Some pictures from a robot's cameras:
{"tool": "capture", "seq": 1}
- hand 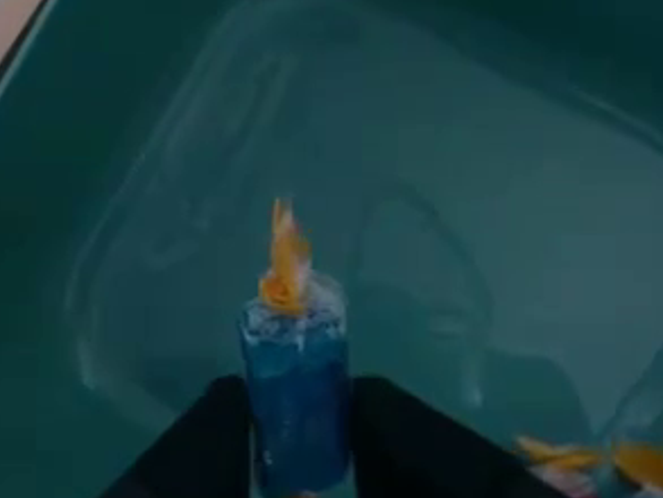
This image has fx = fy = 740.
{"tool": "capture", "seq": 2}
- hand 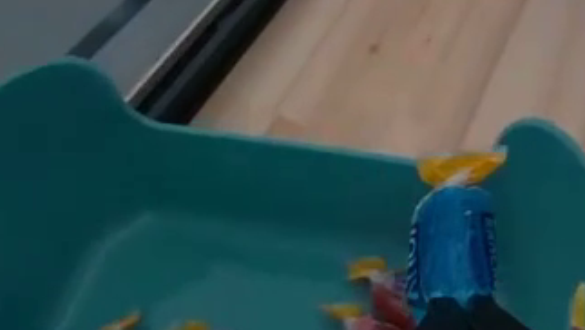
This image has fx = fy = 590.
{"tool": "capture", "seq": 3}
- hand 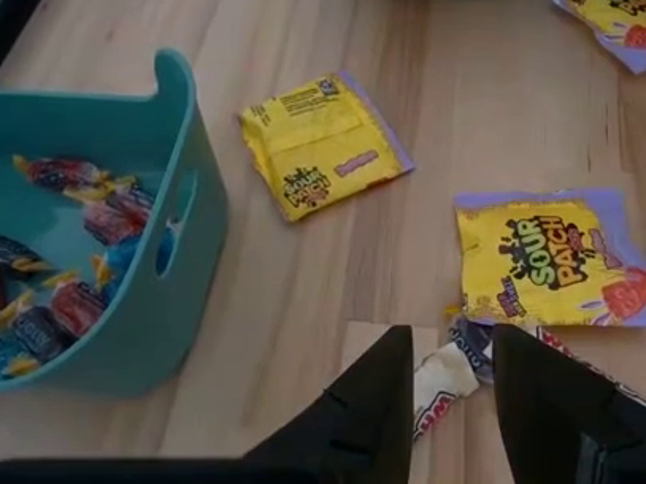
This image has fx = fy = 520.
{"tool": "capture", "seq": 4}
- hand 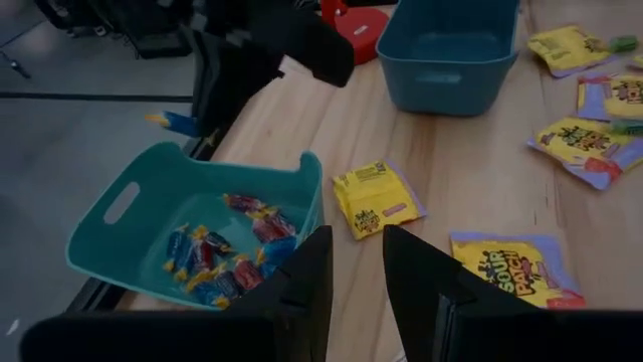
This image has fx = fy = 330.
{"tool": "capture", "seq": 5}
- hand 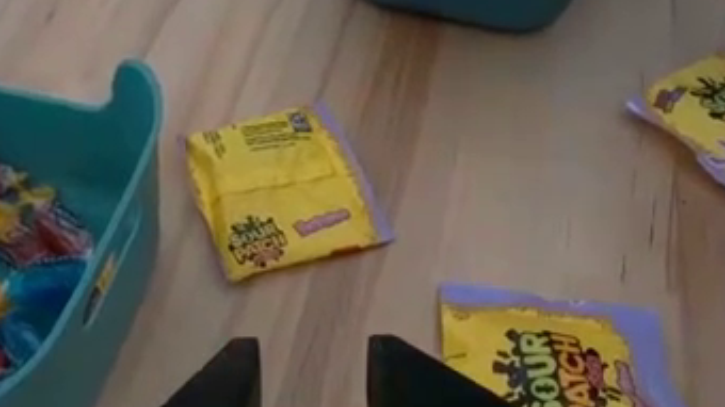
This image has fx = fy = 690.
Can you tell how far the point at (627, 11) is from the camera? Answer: 15.4 inches
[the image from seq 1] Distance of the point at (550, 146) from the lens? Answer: 6.5 inches
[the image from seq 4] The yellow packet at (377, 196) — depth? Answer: 12.6 inches
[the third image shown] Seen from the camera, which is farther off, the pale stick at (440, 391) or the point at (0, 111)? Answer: the point at (0, 111)
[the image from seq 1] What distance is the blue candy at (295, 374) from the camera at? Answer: 3.9 inches
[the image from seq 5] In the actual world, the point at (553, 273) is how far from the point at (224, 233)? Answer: 5.2 inches
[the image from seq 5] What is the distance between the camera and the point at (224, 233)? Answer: 10.9 inches
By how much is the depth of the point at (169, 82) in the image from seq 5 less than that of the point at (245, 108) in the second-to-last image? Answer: 5.4 inches
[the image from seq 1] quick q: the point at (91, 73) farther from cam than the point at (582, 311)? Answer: no
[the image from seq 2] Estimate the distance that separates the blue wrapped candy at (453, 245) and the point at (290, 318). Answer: 5.1 inches
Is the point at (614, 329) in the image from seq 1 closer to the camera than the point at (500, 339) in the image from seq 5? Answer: yes
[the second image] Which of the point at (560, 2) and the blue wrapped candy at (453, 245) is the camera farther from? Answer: the point at (560, 2)
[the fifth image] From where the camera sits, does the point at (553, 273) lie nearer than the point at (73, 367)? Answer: no
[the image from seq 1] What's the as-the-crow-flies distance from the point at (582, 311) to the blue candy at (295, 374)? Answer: 3.4 inches
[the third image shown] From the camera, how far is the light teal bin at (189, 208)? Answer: 8.4 inches
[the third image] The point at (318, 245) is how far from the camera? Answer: 10.2 inches
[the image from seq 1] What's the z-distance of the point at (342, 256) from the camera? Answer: 6.4 inches
